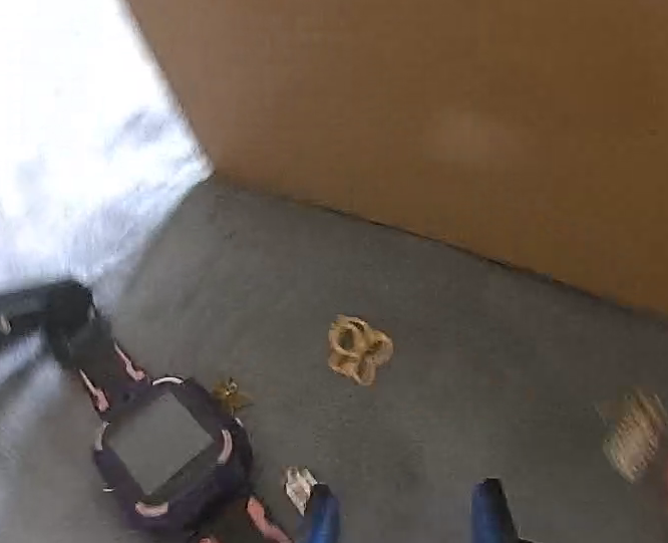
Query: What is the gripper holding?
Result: Nothing
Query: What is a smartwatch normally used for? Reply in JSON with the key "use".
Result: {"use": "telling the time and showing notifications"}
Query: Estimate depth: the cardboard box seen at 592,147.
Result: ~12.2 centimeters
Query: Can you tell how far the point at 537,433 is from the camera?
Result: ~14.1 centimeters
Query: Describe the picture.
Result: A dark smartwatch with pink accents, a gold-coloured looped object and a few other small items lie on a grey surface beside a brown, cardboard-like panel, with two blue gripper tips at the bottom edge.
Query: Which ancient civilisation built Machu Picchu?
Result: The Inca
Query: Of the point at 378,445 and the point at 230,196, which one is farther from the camera?
Result: The point at 230,196
Query: how far apart the point at 161,381 and the cardboard box seen at 592,147
Result: ~12.7 centimeters
